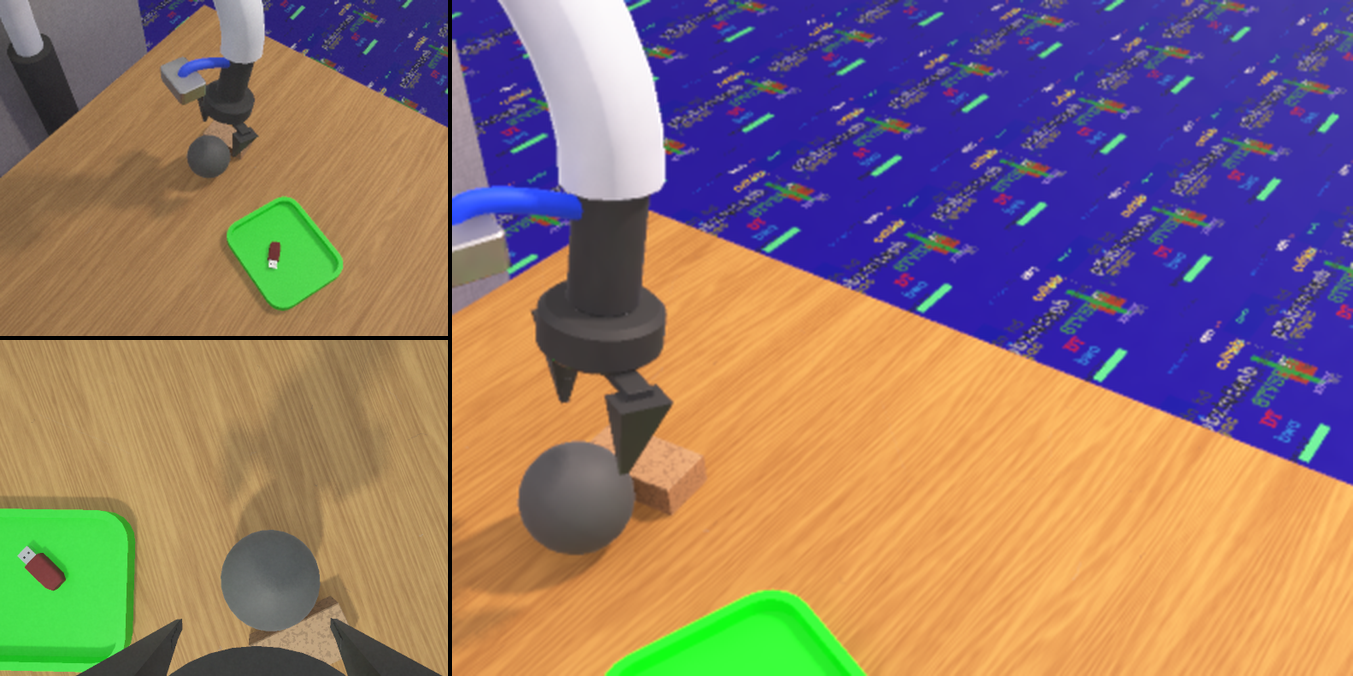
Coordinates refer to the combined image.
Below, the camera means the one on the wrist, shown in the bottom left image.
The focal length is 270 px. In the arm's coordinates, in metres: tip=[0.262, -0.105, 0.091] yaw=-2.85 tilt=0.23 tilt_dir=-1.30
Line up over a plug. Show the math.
Plug: pixel (42, 568)
Where the gripper would land: (255, 611)
Error right in the image ≈ -0.180 m
Error up in the image ≈ 0.020 m
Image right, in the arm's axes = (cos(yaw), sin(yaw)) = (cos(-2.85), sin(-2.85)) = (-0.958, -0.287)
Image up, in the arm's axes = (-sin(yaw), cos(yaw)) = (0.287, -0.958)
Move = error right × image right + error up × image up = -0.180 × (-0.958, -0.287) + 0.020 × (0.287, -0.958) = (0.178, 0.032) m
Goal = tip + move = (0.262, -0.105) + (0.178, 0.032) = (0.440, -0.073) m
Distance to move = √(0.178² + 0.032²) = 0.181 m
Lined up before the move (within 0.02 m)? 0.181 ≥ 0.02, so no
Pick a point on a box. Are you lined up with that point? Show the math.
Box: pixel (307, 633)
Where the gripper would land: (255, 611)
Error right in the image ≈ 0.040 m
Error up in the image ≈ -0.031 m
Image right, in the arm's axes = (cos(yaw), sin(yaw)) = (cos(-2.85), sin(-2.85)) = (-0.958, -0.287)
Image up, in the arm's axes = (-sin(yaw), cos(yaw)) = (0.287, -0.958)
Move = error right × image right + error up × image up = 0.040 × (-0.958, -0.287) + (-0.031) × (0.287, -0.958) = (-0.047, 0.018) m
Goal = tip + move = (0.262, -0.105) + (-0.047, 0.018) = (0.215, -0.087) m
Distance to move = √((-0.047)² + 0.018²) = 0.050 m
Lined up (within 0.02 m)? 0.050 ≥ 0.02, so no
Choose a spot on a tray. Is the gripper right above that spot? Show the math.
Tray: pixel (65, 613)
Where the gripper would land: (255, 611)
Error right in the image ≈ -0.166 m
Error up in the image ≈ -0.020 m
Image right, in the arm's axes = (cos(yaw), sin(yaw)) = (cos(-2.85), sin(-2.85)) = (-0.958, -0.287)
Image up, in the arm's axes = (-sin(yaw), cos(yaw)) = (0.287, -0.958)
Move = error right × image right + error up × image up = -0.166 × (-0.958, -0.287) + (-0.020) × (0.287, -0.958) = (0.153, 0.067) m
Goal = tip + move = (0.262, -0.105) + (0.153, 0.067) = (0.415, -0.038) m
Distance to move = √(0.153² + 0.067²) = 0.167 m
Lined up (within 0.02 m)? 0.167 ≥ 0.02, so no
